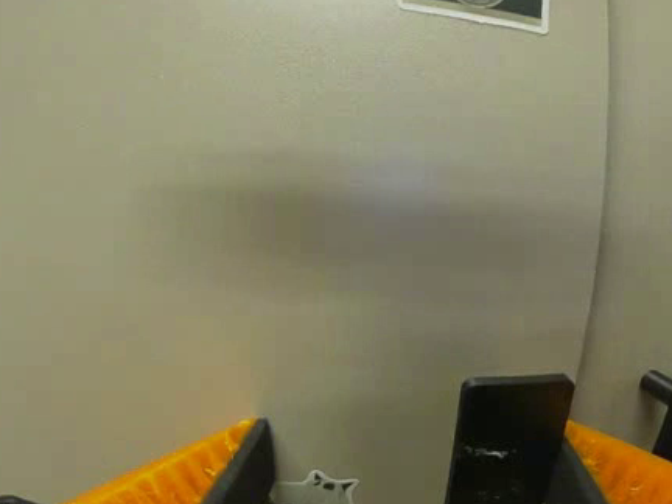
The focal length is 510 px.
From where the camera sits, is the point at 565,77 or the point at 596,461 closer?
the point at 596,461

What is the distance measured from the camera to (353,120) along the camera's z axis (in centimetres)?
14.9

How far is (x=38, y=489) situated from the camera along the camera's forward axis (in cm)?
16.8

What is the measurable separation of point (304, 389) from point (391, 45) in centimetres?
13.1

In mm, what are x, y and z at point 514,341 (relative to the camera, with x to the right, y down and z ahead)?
(59, 35, 158)

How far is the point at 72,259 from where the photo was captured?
154 millimetres

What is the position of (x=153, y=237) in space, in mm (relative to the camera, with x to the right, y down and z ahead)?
(-59, -4, 153)

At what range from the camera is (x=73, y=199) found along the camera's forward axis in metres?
0.15

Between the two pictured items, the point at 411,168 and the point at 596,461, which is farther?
the point at 411,168

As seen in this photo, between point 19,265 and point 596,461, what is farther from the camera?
point 19,265

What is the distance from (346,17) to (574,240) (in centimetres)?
11.4

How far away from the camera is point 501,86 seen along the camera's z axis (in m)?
0.15

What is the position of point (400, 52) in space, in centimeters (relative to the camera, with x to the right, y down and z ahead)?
(1.9, -7.2, 14.6)

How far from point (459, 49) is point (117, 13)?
0.12 metres

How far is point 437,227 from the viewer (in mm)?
153

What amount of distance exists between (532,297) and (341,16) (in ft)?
0.41

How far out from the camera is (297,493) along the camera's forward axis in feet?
0.55

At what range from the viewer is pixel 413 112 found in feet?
0.49

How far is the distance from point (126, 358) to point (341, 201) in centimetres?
9.6

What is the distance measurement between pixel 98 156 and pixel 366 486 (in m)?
0.16

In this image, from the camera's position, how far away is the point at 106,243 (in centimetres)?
15.3
